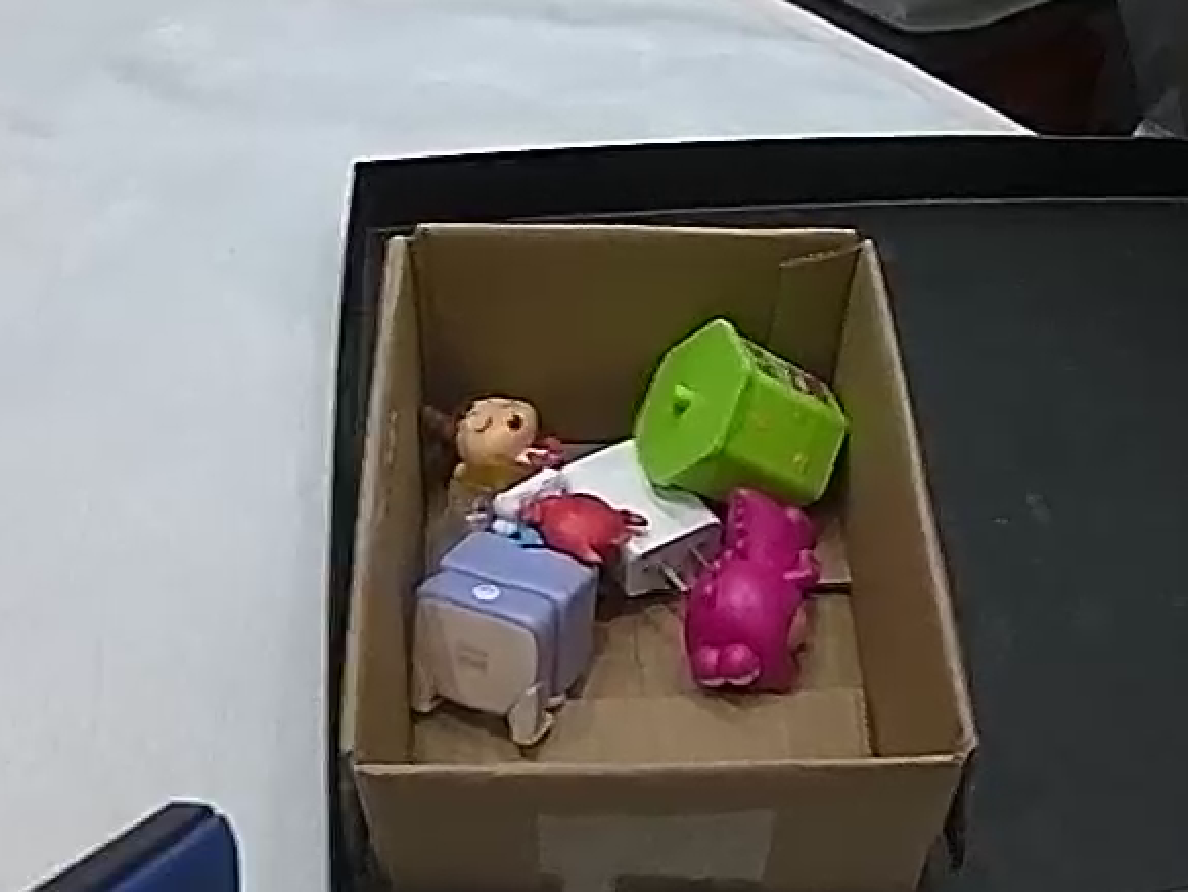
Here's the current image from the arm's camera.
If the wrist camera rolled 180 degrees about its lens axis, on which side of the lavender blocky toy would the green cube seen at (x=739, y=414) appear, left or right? left
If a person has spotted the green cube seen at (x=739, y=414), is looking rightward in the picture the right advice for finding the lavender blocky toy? no
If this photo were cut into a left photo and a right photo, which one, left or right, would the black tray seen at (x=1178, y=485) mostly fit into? right
